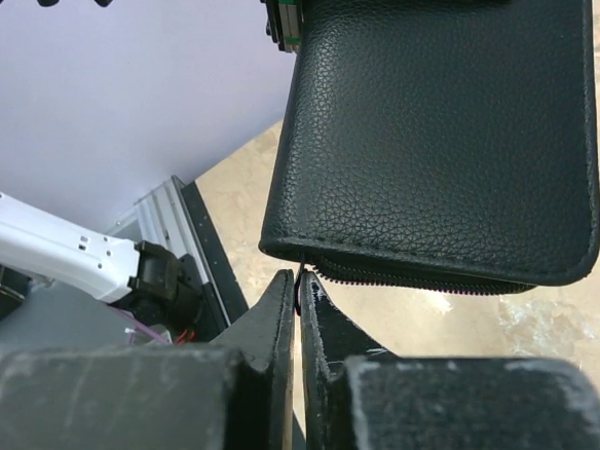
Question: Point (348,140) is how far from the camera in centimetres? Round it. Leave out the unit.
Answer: 14

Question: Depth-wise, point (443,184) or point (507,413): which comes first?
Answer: point (507,413)

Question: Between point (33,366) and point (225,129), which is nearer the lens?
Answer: point (33,366)

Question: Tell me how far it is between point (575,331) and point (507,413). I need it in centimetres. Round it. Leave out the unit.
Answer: 46

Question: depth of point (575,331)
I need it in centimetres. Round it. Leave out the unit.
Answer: 40

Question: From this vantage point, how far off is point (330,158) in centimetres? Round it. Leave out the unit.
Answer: 14

